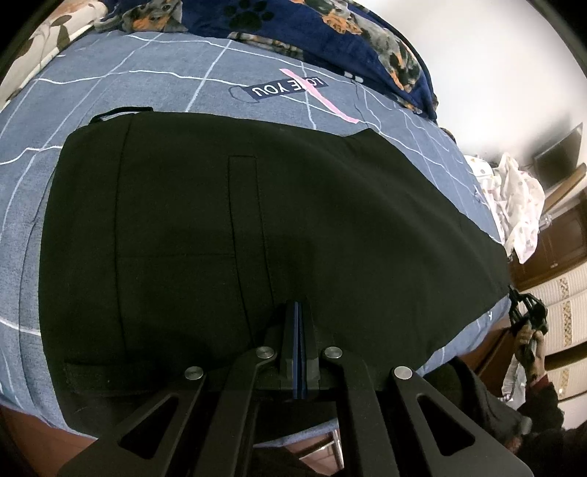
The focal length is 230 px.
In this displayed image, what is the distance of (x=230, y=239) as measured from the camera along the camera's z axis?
0.392 feet

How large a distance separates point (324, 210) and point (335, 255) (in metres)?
0.032

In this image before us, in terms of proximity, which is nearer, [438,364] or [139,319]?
[139,319]

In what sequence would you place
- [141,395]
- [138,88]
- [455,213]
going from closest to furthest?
[141,395], [138,88], [455,213]

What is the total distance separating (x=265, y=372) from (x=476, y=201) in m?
0.671

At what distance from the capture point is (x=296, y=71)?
261 millimetres

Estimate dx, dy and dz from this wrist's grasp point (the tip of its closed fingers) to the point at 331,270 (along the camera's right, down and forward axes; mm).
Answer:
(24, -20, 11)

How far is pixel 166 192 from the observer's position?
0.357 ft

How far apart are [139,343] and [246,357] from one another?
5.9cm

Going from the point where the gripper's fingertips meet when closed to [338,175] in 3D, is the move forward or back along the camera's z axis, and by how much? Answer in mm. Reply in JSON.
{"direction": "forward", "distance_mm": 36}

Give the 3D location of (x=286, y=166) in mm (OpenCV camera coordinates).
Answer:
(-6, -56, 150)

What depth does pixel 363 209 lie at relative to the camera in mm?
168

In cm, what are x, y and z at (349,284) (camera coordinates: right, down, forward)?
(3.6, 2.4, 14.5)

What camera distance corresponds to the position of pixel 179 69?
17.0cm

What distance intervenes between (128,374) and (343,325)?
125 millimetres

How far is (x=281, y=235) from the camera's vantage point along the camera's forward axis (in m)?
0.133

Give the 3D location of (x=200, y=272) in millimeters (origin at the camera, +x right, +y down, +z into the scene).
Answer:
(-48, 13, 107)

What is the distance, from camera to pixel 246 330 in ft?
0.355

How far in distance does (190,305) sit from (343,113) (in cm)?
29.1

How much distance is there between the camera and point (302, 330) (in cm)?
9.2

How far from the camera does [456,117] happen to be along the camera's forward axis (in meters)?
0.634

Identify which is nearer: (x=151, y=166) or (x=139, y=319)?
(x=139, y=319)

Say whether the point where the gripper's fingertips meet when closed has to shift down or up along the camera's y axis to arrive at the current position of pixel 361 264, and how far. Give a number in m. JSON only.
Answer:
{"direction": "up", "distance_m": 0.023}

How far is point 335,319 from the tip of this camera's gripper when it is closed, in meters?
0.027

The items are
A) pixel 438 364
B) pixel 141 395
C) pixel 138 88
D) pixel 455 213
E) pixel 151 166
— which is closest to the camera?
pixel 141 395

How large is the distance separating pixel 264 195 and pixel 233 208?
0.022 meters
